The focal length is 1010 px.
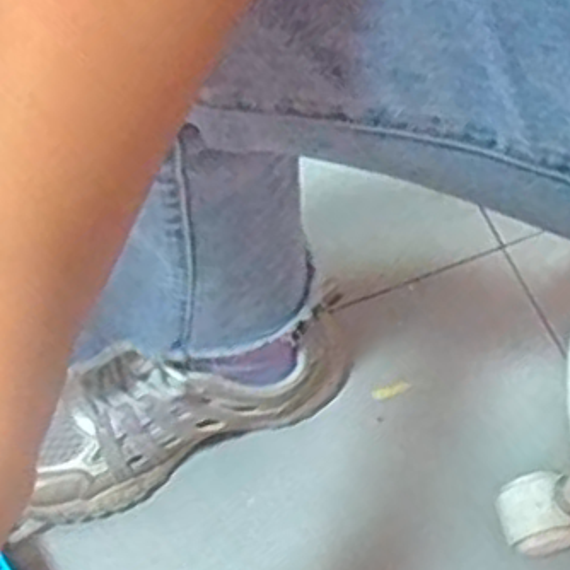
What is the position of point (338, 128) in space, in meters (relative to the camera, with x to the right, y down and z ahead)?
(0.019, -0.053, 0.355)

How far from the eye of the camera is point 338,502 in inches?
25.74

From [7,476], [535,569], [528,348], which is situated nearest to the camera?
[7,476]

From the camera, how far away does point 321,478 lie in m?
0.663

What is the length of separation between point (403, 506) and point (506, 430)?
0.086m

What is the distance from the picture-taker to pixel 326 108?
346 millimetres

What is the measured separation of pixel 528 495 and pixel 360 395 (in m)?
0.139

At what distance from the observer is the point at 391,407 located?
0.684 meters

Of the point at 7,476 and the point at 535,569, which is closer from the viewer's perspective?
the point at 7,476

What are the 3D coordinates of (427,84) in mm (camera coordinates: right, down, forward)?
(48, -66, 346)

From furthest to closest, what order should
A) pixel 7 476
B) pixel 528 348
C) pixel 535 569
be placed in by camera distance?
pixel 528 348, pixel 535 569, pixel 7 476

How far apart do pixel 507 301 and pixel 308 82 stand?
413 millimetres

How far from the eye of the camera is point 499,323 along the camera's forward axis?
2.313 feet

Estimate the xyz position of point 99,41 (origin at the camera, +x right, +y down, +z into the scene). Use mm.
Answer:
(-41, -53, 231)

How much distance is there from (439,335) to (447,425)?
0.068 meters

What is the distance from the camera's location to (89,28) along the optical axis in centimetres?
22.8

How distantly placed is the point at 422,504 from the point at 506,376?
10.9 cm

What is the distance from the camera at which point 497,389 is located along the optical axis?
2.231ft

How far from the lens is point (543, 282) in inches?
28.14

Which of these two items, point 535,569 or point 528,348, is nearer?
point 535,569

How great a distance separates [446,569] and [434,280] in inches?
8.31

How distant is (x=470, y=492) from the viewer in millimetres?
645
